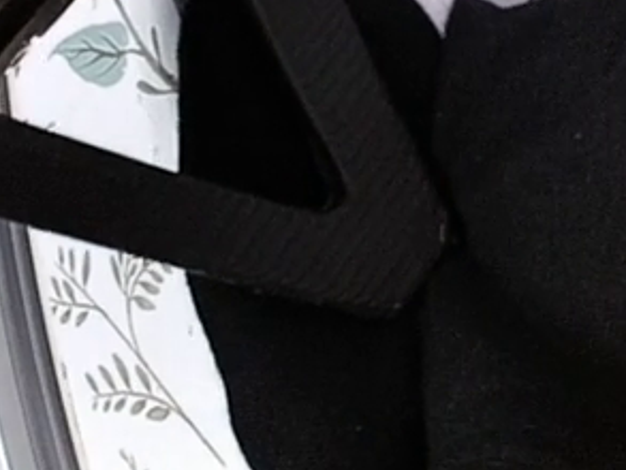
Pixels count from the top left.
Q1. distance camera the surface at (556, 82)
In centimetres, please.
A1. 8 centimetres

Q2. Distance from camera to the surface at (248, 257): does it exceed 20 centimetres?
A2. no

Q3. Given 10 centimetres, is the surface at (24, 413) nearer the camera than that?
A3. no

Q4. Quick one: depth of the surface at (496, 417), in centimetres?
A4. 8 centimetres

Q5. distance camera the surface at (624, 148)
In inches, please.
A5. 3 inches

